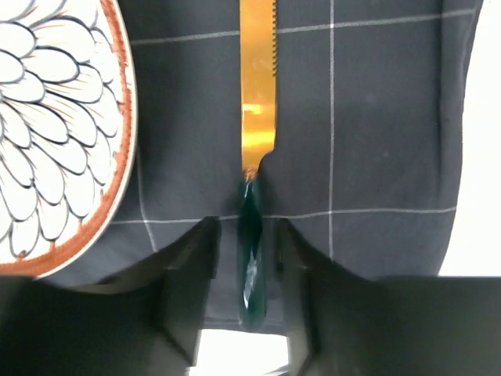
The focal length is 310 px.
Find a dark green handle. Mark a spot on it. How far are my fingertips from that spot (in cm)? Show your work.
Where the fingertips would meet: pixel (245, 225), depth ≈ 14.9 cm
Dark green handle: pixel (251, 258), depth ≈ 15.2 cm
Forward = object depth − fingertip depth = 15.2 − 14.9 = 0.3 cm
Right of the fingertips ≈ 0.3 cm
Down from the fingertips ≈ 1.7 cm
Distance = √(forward² + right² + down²) = √(0.3² + 0.3² + 1.7²) = 1.8 cm
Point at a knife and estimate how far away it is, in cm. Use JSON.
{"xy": [258, 13], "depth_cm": 12.7}
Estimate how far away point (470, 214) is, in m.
0.159
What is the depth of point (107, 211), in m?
0.133
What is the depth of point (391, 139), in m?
0.142
